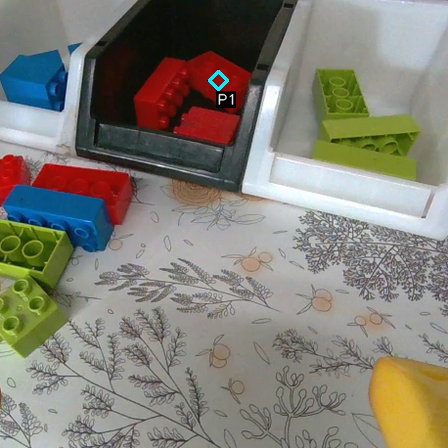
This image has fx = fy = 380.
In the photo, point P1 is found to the right of the gripper.
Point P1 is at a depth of 32.0 cm.
